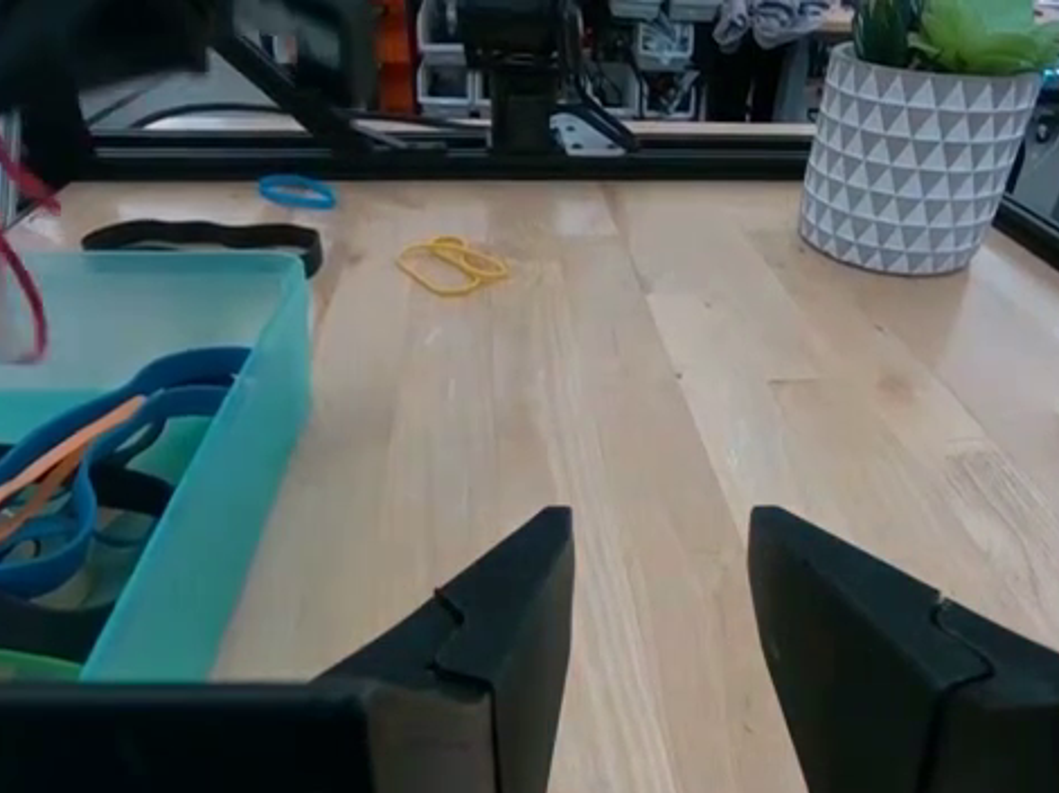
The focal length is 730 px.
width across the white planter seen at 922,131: 12.0 cm
